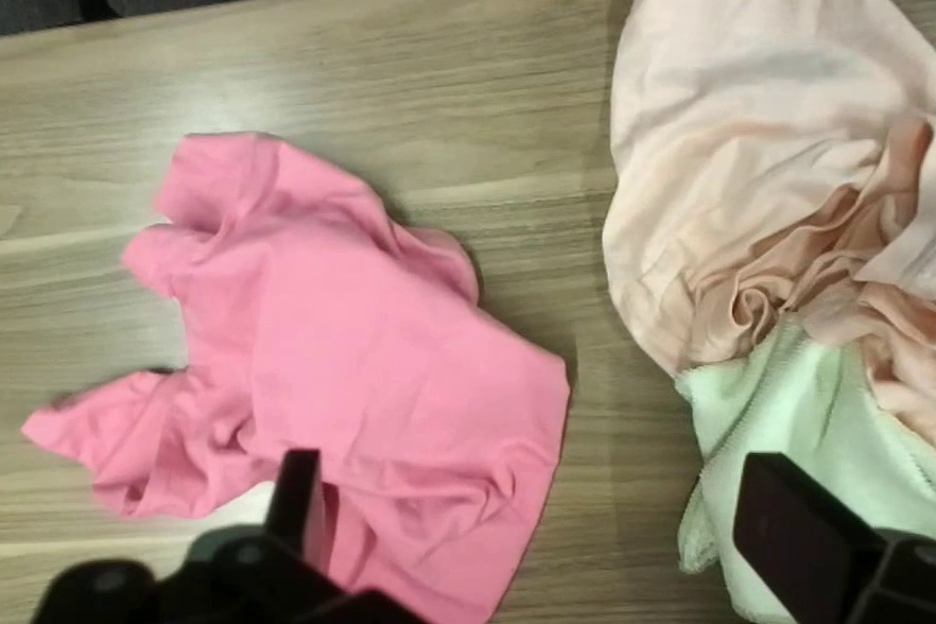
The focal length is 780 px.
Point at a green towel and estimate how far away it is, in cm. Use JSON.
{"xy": [829, 419], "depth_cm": 34.8}
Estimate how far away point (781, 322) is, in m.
0.37
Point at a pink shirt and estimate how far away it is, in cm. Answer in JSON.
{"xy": [371, 357], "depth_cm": 36.9}
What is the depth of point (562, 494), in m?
0.42
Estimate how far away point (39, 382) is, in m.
0.44
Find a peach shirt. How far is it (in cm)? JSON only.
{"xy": [829, 197], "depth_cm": 37.0}
